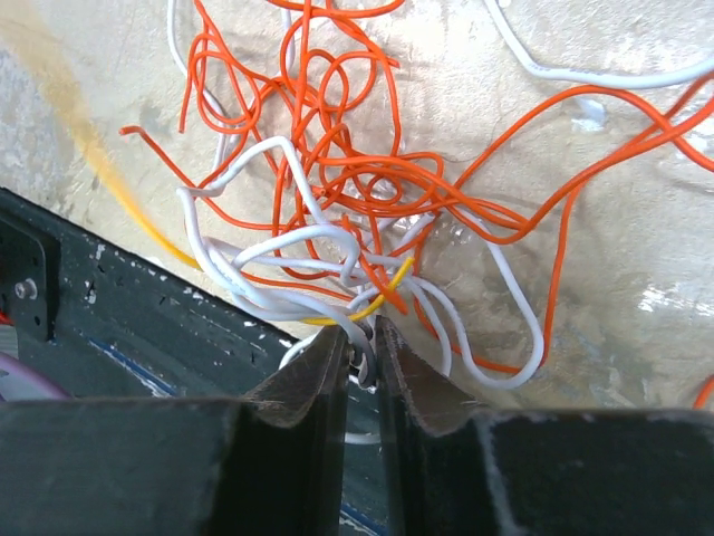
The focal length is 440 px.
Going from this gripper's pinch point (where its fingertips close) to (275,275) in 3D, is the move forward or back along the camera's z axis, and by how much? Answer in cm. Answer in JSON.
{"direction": "forward", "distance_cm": 3.5}

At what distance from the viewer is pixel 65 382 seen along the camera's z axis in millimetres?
286

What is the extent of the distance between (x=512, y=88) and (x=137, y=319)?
214 mm

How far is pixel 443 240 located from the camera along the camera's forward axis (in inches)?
5.81

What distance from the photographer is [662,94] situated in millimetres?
111

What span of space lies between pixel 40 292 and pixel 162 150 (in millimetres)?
138

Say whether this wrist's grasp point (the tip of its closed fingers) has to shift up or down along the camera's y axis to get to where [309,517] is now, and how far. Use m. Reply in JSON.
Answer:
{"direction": "down", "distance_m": 0.019}

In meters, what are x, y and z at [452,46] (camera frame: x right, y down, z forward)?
(0.026, -0.070, 0.133)

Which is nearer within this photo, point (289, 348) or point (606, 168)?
point (606, 168)

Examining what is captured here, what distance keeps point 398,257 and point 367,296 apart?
0.019 m

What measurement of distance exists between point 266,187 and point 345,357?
0.093m

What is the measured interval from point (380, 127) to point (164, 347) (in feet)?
0.536

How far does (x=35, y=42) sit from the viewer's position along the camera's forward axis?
9.31 inches

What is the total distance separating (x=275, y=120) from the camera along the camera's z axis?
0.558 feet

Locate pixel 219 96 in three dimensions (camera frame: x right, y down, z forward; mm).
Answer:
(-61, -74, 182)

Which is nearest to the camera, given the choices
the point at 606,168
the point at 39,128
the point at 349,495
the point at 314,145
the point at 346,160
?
the point at 606,168

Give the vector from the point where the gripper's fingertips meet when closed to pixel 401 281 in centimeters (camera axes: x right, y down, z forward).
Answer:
(1.3, -1.5, -0.1)

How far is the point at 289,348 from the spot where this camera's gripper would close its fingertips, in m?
0.052

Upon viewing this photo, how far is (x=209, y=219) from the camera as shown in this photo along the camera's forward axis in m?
0.199

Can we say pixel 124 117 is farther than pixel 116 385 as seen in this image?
No

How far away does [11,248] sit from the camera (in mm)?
269

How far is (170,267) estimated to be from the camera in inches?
8.62

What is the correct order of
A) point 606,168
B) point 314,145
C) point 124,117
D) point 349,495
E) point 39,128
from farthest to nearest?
1. point 39,128
2. point 124,117
3. point 349,495
4. point 314,145
5. point 606,168

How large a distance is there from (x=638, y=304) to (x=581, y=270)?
0.018 m

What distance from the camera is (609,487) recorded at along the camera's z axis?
0.098 feet

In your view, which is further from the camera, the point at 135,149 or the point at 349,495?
the point at 135,149

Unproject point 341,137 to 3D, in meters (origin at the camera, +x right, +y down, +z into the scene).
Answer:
(-0.008, -0.047, 0.152)
